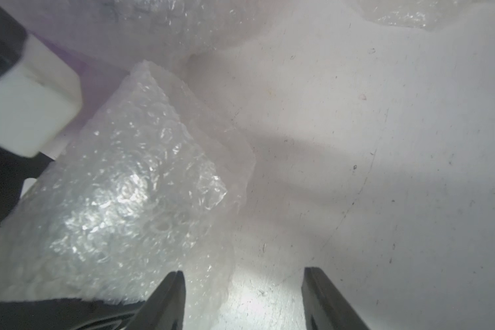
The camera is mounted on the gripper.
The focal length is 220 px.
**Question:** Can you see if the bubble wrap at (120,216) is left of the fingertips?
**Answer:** Yes.

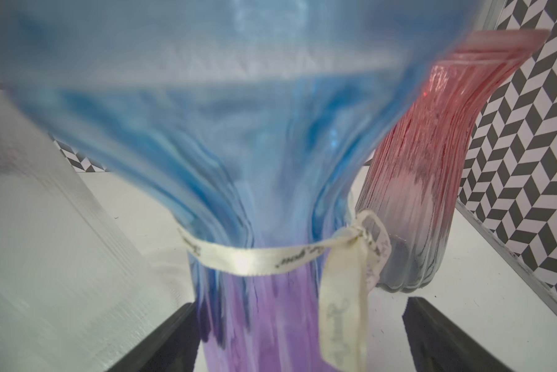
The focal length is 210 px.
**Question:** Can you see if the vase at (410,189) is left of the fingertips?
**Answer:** No.

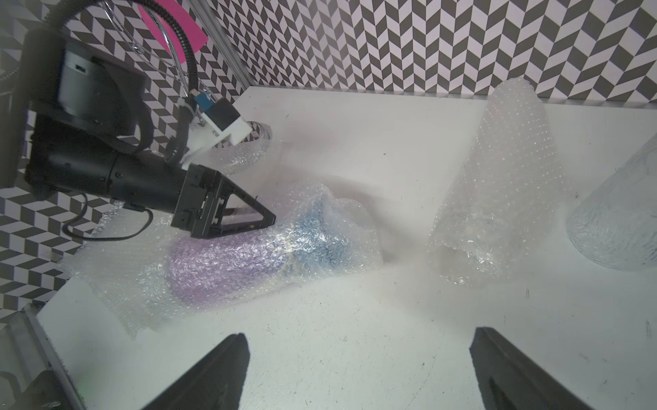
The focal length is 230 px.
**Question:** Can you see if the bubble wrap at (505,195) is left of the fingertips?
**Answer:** No.

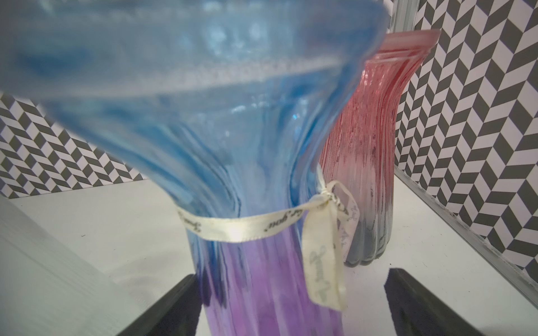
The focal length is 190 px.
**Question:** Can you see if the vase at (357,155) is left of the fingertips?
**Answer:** No.

